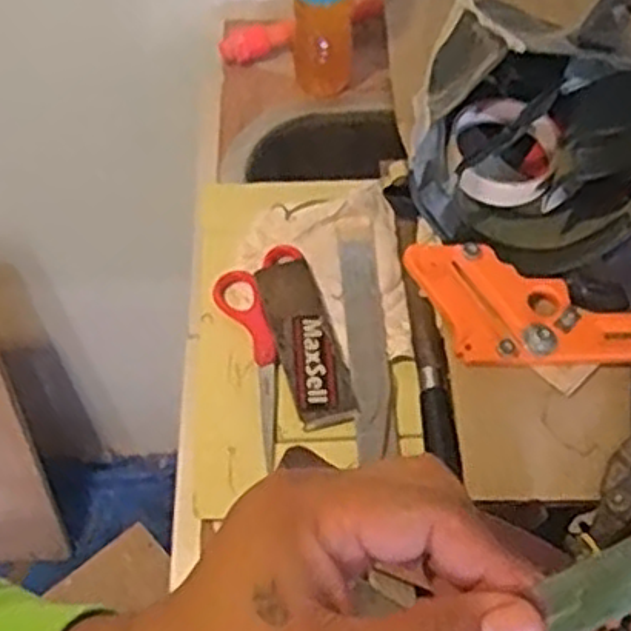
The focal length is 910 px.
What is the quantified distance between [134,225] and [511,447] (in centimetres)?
73.1

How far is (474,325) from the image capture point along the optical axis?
0.629m

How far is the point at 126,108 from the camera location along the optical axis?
1.126 m

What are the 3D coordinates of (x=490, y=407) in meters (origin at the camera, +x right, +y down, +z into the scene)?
(0.117, 0.062, 0.613)

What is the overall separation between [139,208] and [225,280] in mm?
534

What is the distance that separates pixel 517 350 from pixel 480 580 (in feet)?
1.248

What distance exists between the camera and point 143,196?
1188 mm

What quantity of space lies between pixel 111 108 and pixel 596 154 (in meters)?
0.657

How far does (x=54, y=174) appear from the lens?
113.6 centimetres

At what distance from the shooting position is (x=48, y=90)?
1074mm

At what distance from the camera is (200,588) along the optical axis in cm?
26.6

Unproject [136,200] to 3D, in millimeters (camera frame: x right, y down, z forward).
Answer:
(-233, -148, 1186)

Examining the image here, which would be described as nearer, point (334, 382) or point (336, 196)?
point (334, 382)

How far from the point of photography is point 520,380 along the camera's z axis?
623mm

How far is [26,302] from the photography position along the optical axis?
47.71 inches

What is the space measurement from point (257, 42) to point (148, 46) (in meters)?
0.283

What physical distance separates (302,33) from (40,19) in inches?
15.34

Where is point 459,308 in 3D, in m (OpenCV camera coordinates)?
(0.100, -0.004, 0.634)

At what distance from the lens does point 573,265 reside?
25.52 inches
